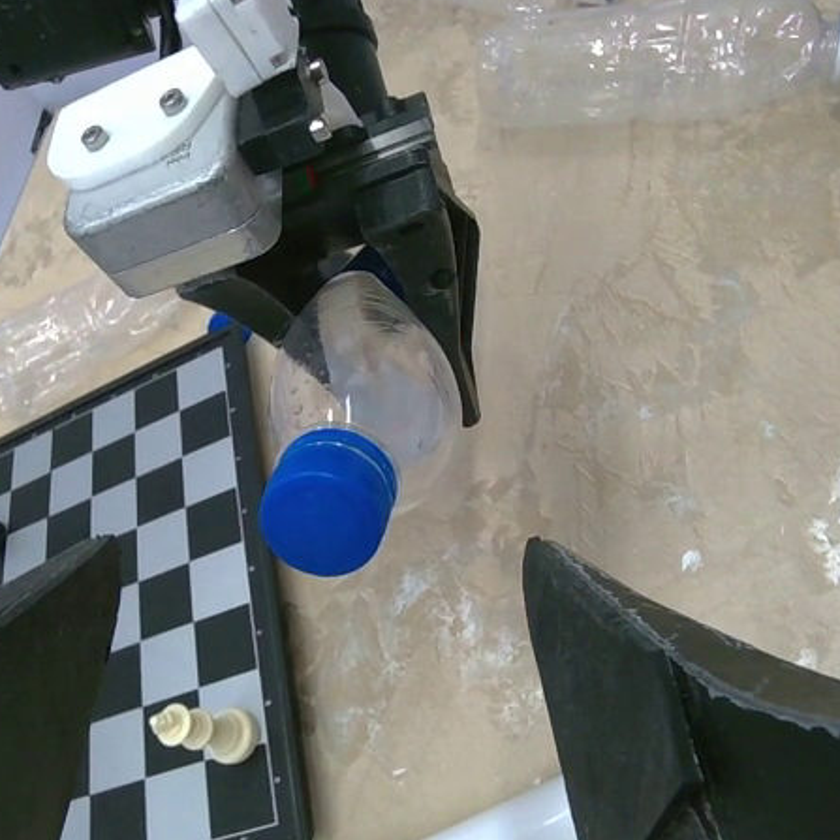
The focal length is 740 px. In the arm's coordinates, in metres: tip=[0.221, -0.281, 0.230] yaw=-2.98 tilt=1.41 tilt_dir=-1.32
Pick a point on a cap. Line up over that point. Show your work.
Cap: at (333, 487)
Where the gripper would land: (566, 728)
Gap right in the picture ≈ 0.000 m
Gap up in the picture ≈ 0.019 m
Picture right, in the arm's axes = (cos(yaw), sin(yaw)) = (cos(-2.98), sin(-2.98)) = (-0.987, -0.161)
Picture up, in the arm's axes = (-sin(yaw), cos(yaw)) = (0.161, -0.987)
Move = gap right × picture right + gap up × picture up = 0.000 × (-0.987, -0.161) + 0.019 × (0.161, -0.987) = (0.003, -0.019) m
Target = tip + move = (0.221, -0.281) + (0.003, -0.019) = (0.224, -0.300) m
Length of the move = √(0.003² + (-0.019)²) = 0.019 m
Already lined up (within 0.02 m)? 0.019 < 0.02, so yes
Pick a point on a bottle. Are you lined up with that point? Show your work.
Bottle: at (709, 55)
Where the gripper would land: (566, 728)
Gap right in the picture ≈ 0.137 m
Gap up in the picture ≈ 0.322 m
Picture right, in the arm's axes = (cos(yaw), sin(yaw)) = (cos(-2.98), sin(-2.98)) = (-0.987, -0.161)
Picture up, in the arm's axes = (-sin(yaw), cos(yaw)) = (0.161, -0.987)
Move = gap right × picture right + gap up × picture up = 0.137 × (-0.987, -0.161) + 0.322 × (0.161, -0.987) = (-0.083, -0.340) m
Target = tip + move = (0.221, -0.281) + (-0.083, -0.340) = (0.138, -0.621) m
Length of the move = √((-0.083)² + (-0.340)²) = 0.350 m
Lined up (within 0.02 m)? 0.350 ≥ 0.02, so no
